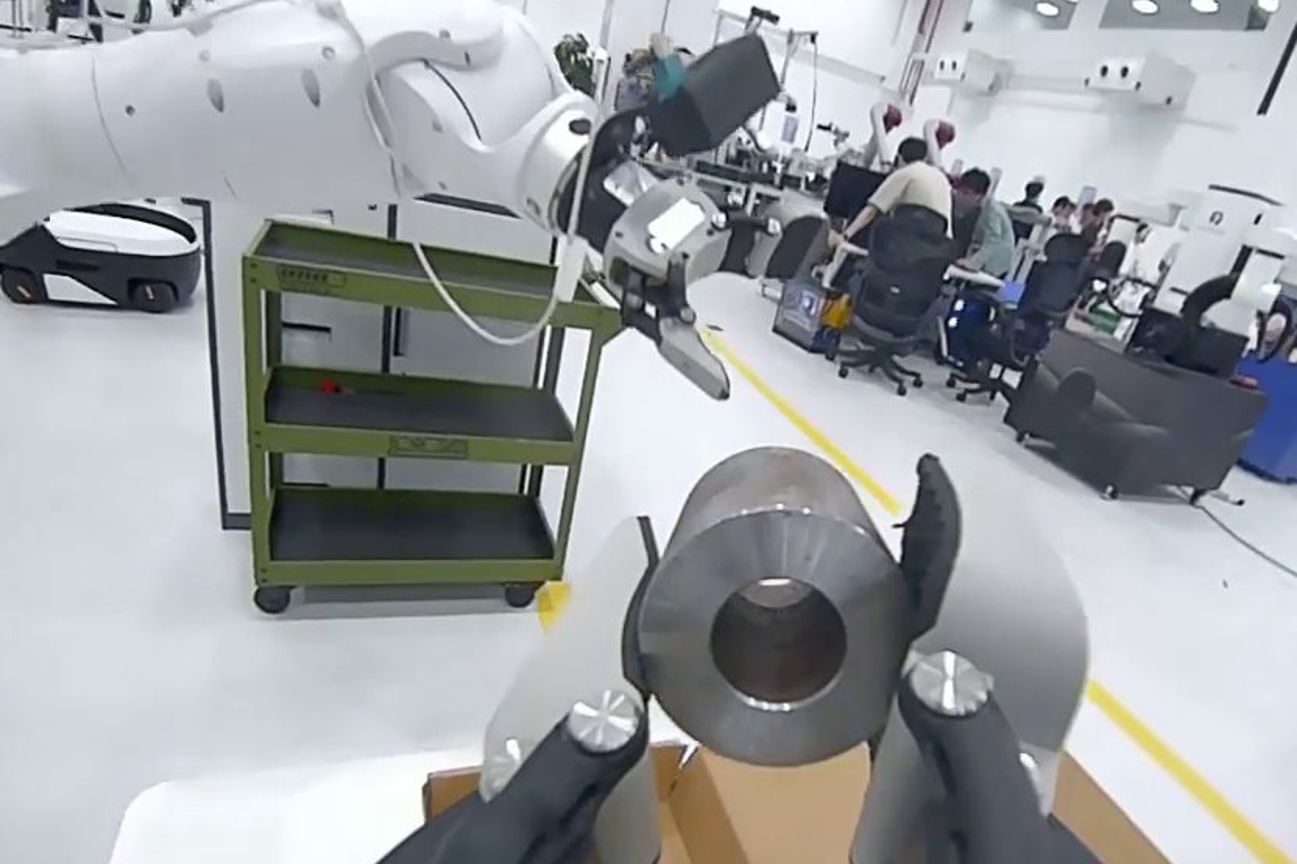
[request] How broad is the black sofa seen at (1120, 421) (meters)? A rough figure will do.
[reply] 0.56 meters
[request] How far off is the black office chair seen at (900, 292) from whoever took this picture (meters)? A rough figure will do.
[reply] 3.66 meters
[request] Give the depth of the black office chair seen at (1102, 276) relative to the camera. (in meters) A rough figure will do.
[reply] 3.37 meters
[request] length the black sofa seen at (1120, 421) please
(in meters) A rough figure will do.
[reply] 0.97 meters
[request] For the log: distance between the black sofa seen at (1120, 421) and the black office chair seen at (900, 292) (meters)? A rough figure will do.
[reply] 1.26 meters
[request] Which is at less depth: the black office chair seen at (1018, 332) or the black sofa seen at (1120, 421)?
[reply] The black sofa
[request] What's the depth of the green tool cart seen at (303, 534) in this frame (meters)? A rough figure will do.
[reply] 1.58 meters
